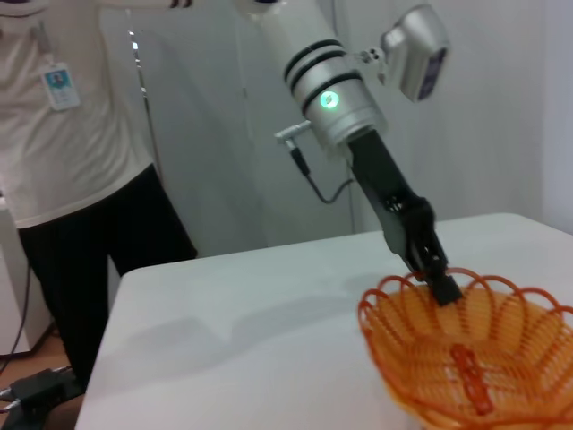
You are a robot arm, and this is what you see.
**How much farther into the scene does the surface at (236, 202) lie than the surface at (560, 180)? Give it in cm.**
137.0 cm

**The surface at (419, 115) is further than the surface at (176, 343) by how much? Give it in cm.**
93.5 cm

**Need depth of the surface at (174, 312) from the camera. Give it in cm.**
60.7 cm

**I need the actual distance from the surface at (40, 142) to the surface at (174, 312), not the on-screen one. Give it in cm.**
71.3 cm

**What depth would a depth sensor at the camera report for the surface at (504, 198)? Give it in cm.**
116.3 cm

**what depth is the surface at (40, 142) at
Give it in cm.**
114.2 cm

